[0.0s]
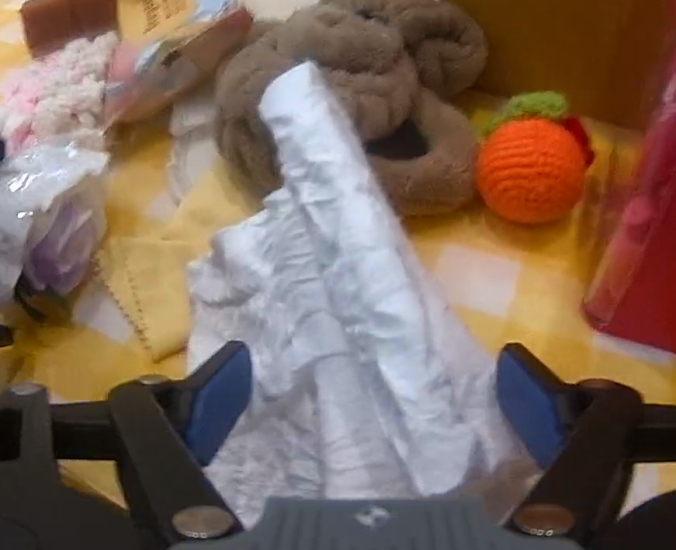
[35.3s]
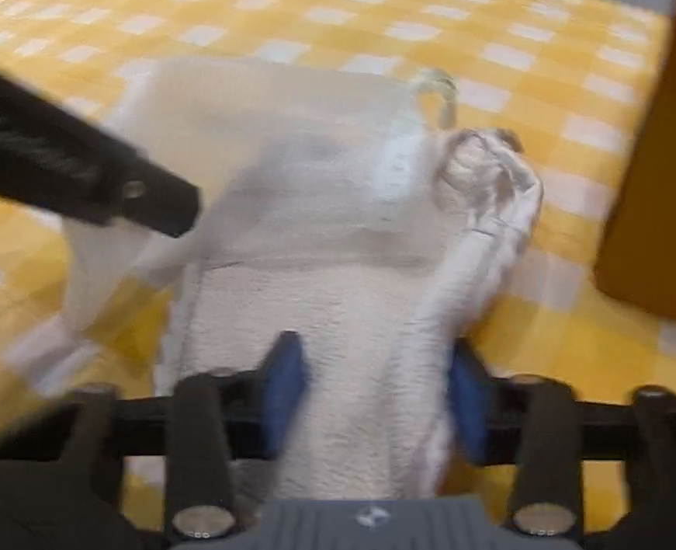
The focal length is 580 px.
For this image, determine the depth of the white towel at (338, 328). 5.8 inches
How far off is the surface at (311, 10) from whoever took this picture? 14.2 inches
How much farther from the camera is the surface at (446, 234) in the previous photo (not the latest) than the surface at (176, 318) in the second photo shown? 1.7 inches
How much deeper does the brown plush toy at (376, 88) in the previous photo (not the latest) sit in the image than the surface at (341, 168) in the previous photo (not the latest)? 3.0 inches
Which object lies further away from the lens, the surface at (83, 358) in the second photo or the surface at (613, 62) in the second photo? the surface at (613, 62) in the second photo
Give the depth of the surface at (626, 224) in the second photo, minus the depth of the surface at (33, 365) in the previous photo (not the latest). -1.7 inches
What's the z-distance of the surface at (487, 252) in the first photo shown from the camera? 8.0 inches
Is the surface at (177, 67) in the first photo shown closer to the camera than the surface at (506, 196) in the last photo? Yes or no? no
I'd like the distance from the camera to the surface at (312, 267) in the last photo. 6.9 inches
